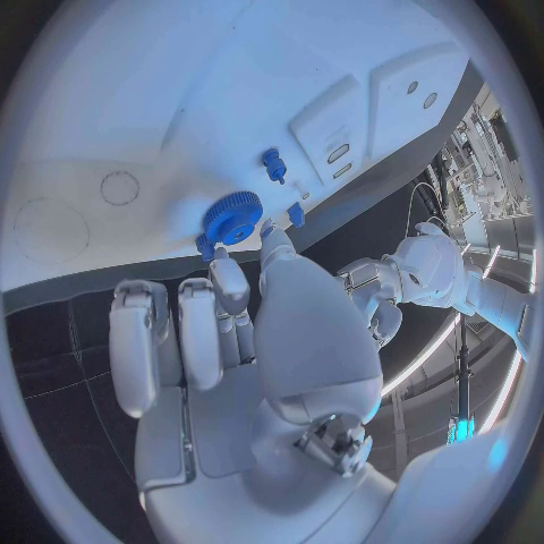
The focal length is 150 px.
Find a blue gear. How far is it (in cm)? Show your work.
Location: (232, 218)
Edge pixels: (205, 232), (261, 204)
Span in pixels = √((261 - 205)² + (232 - 204)²) = 63 px
Actual span ≈ 5.6 cm
Distance = focal length · actual span / span in pixels = 150 · 5.6 / 63 = 13.3 cm
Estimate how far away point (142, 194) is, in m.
0.072
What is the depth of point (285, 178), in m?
0.139
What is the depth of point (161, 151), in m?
0.058
